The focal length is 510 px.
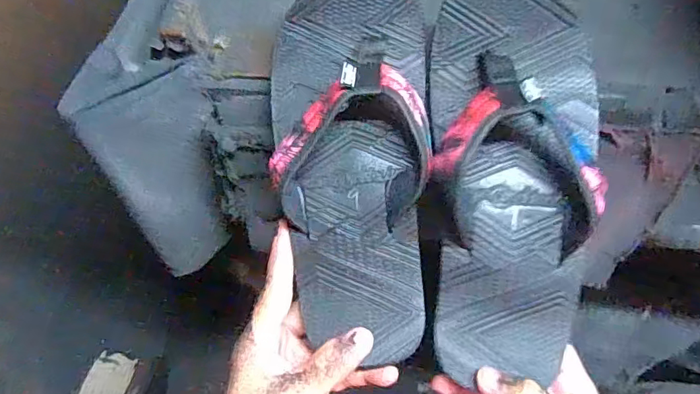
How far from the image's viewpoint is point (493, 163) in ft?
1.080

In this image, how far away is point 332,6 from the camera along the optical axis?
349mm

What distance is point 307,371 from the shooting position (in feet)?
1.045

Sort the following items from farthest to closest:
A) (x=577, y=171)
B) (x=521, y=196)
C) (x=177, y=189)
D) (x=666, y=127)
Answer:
1. (x=177, y=189)
2. (x=666, y=127)
3. (x=521, y=196)
4. (x=577, y=171)

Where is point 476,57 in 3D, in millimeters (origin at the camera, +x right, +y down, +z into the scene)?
(86, -94, 341)

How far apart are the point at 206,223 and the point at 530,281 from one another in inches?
12.51

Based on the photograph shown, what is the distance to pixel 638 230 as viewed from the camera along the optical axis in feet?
1.466

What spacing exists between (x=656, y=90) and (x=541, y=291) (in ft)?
0.573

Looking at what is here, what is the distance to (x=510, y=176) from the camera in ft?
1.077

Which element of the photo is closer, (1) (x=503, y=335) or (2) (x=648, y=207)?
(1) (x=503, y=335)

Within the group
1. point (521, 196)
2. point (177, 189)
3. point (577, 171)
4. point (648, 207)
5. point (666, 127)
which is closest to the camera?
point (577, 171)

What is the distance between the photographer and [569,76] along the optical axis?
33.6 cm

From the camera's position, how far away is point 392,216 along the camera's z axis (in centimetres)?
34.2

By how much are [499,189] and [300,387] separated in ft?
0.571

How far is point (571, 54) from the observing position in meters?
0.335

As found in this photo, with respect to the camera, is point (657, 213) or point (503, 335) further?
point (657, 213)

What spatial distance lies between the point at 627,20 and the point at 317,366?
34.5 cm

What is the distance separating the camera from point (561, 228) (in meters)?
0.322

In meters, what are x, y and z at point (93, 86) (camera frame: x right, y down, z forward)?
(-0.201, -0.087, 0.399)

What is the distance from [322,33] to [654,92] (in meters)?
0.245

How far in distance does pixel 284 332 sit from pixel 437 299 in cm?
10.7

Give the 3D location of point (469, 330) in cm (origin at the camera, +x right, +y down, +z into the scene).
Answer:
(7.8, 8.7, 33.6)
